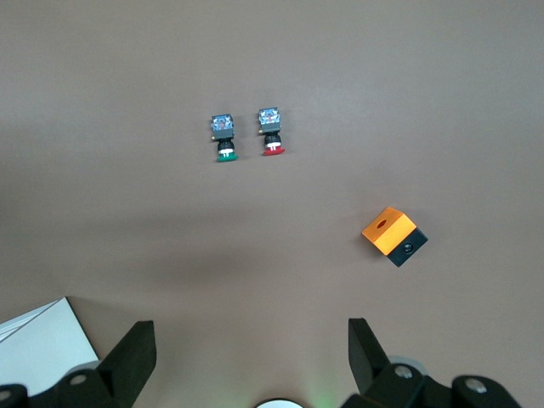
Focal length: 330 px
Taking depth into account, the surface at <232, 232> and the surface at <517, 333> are 62.2 cm apart.
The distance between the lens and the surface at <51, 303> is 63.3 cm.
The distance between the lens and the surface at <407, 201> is 62.2 cm.
